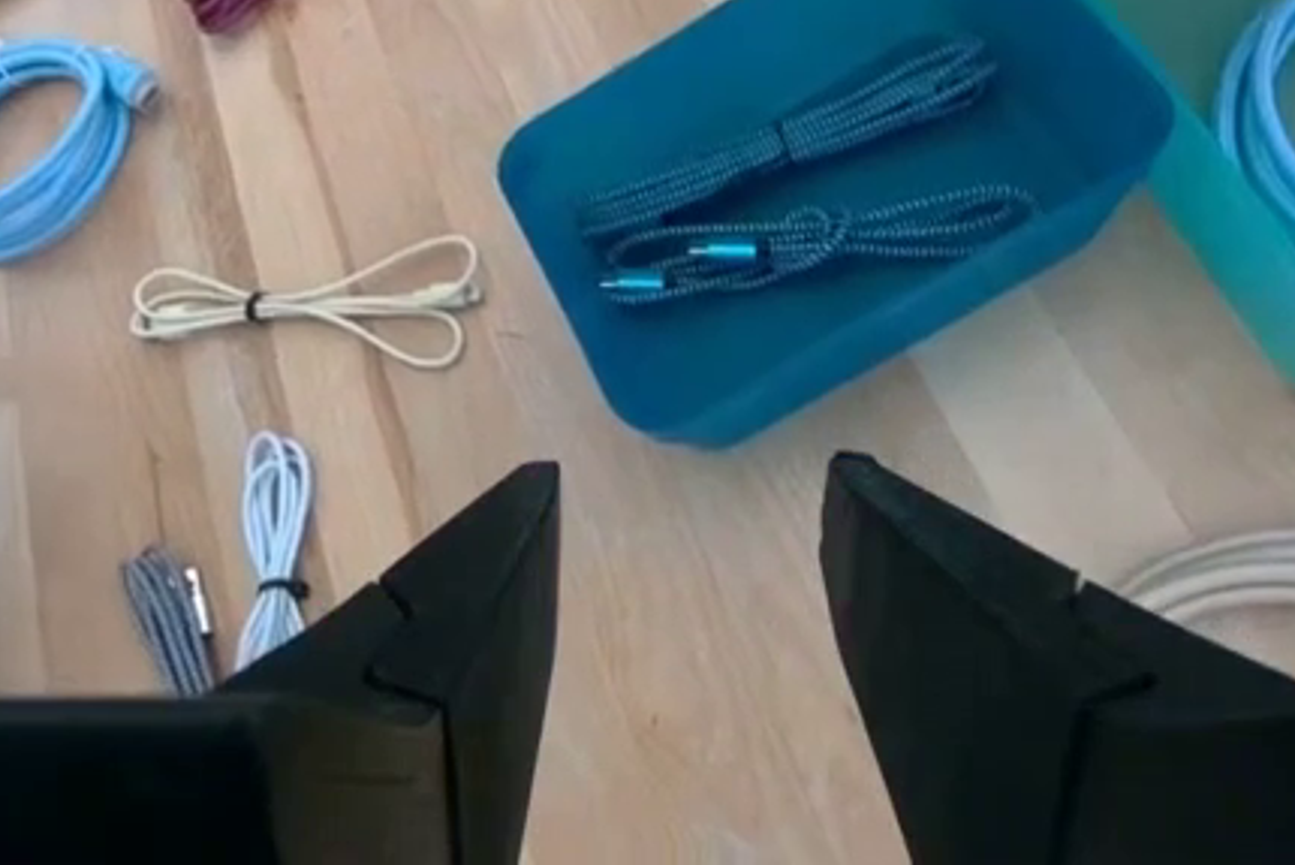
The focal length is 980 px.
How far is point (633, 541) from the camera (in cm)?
34.9
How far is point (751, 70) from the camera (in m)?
0.36
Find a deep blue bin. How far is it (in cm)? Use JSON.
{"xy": [712, 366], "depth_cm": 35.9}
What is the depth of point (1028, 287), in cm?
33.4
